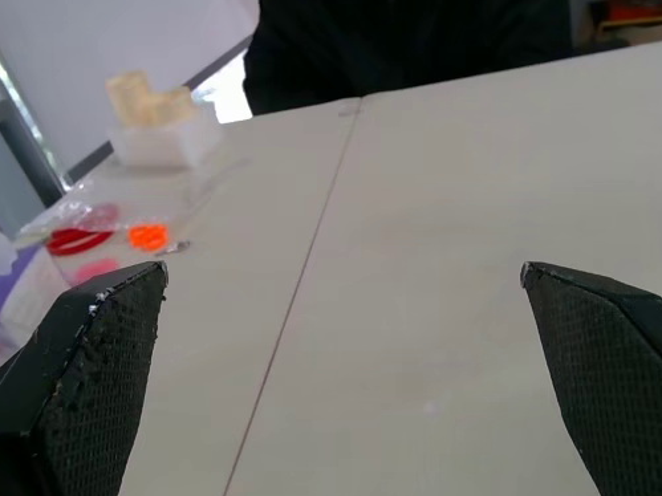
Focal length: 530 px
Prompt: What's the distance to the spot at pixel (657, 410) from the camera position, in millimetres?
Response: About 68 millimetres

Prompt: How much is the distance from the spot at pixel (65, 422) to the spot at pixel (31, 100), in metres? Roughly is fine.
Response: About 0.98 metres

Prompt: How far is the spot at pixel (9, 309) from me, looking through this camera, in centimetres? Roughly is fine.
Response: About 33 centimetres

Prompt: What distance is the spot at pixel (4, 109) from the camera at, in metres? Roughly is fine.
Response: About 0.82 metres

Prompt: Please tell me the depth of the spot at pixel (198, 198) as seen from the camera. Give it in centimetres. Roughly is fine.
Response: About 54 centimetres

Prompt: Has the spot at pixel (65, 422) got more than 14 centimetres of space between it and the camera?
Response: No

